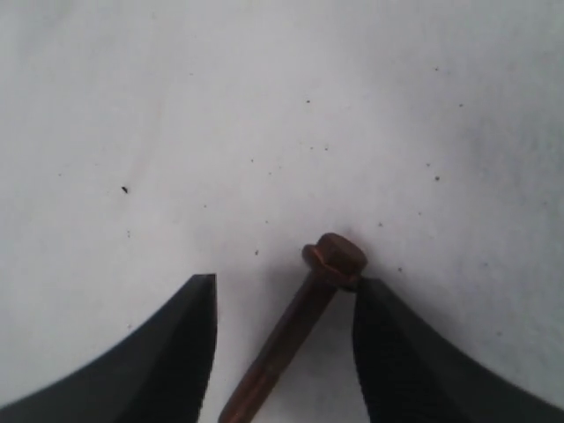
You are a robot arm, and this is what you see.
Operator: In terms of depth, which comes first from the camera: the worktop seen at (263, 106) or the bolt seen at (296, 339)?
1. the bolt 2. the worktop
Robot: 1
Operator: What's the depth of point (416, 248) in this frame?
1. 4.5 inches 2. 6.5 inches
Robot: 1
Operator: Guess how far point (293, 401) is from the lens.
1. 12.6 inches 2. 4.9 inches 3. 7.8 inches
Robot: 2
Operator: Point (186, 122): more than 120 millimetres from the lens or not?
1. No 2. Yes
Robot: 2
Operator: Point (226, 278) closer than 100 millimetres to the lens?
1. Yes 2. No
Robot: 2
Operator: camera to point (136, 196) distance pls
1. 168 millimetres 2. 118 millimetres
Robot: 1
